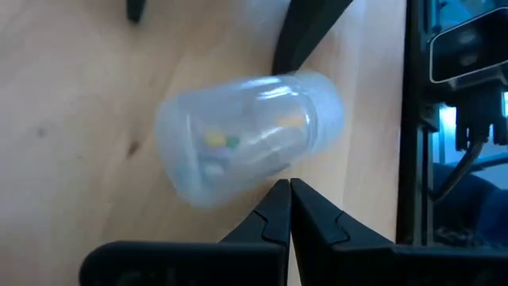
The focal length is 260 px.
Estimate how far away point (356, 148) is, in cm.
15.0
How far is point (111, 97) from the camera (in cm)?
9.1
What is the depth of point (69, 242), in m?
0.075
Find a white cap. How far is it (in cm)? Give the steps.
Location: (327, 129)
Edge pixels: (314, 72), (330, 144)
Size in the image = sqrt((330 - 314)^2 + (144 - 72)^2) = 74 px
Physical size ≈ 4.0 cm
Depth = focal length * physical size / size in the image = 260 * 4.0 / 74 = 14.1 cm
